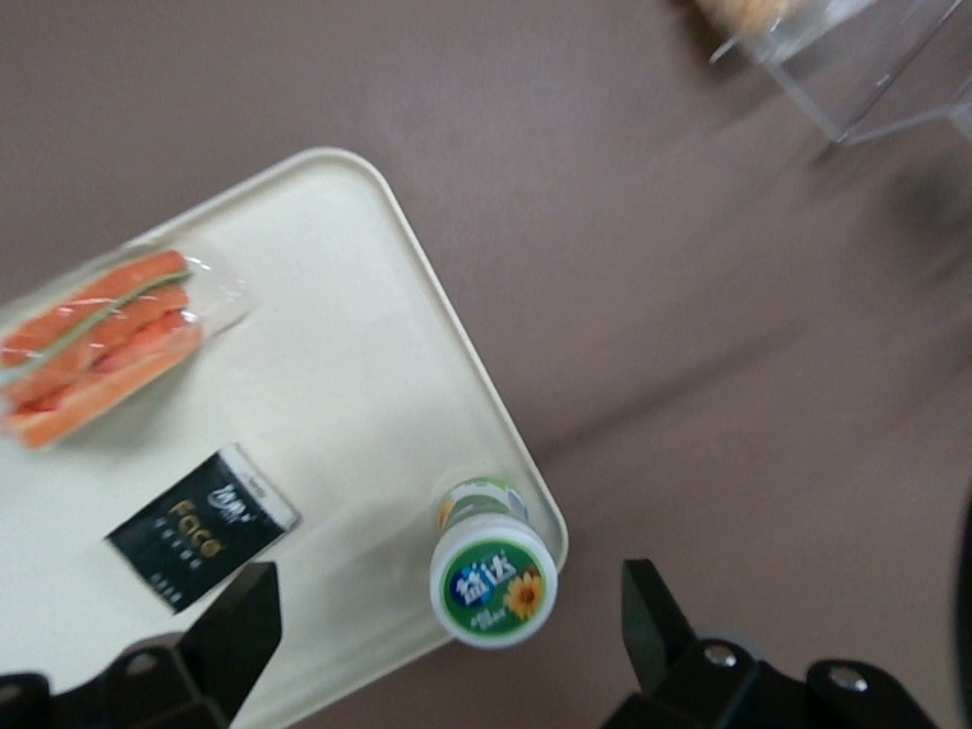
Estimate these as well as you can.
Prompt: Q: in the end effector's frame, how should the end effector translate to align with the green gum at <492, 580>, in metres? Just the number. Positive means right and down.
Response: 0.009, 0.033

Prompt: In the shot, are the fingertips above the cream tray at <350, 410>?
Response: no

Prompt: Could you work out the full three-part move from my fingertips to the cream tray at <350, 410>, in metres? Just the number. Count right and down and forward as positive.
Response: -0.068, -0.008, 0.163

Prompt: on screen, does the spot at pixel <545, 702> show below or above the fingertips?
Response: below

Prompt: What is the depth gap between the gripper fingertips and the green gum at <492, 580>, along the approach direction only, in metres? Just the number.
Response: 0.056

